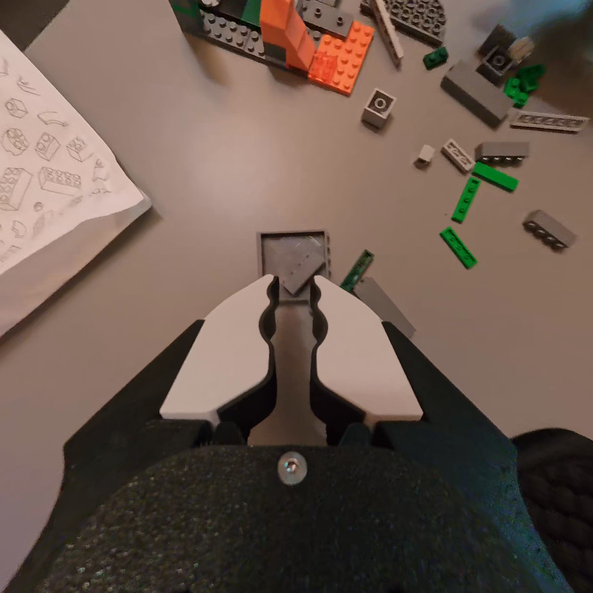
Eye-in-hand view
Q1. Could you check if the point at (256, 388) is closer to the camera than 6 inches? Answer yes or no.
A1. yes

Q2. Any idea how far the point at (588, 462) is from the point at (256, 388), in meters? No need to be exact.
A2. 0.23 meters

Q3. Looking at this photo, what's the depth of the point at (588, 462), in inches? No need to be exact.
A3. 6 inches

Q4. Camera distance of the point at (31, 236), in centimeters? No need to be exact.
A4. 16 centimeters

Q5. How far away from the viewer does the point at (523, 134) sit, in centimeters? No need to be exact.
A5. 18 centimeters

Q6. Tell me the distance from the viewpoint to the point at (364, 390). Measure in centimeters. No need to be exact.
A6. 7 centimeters

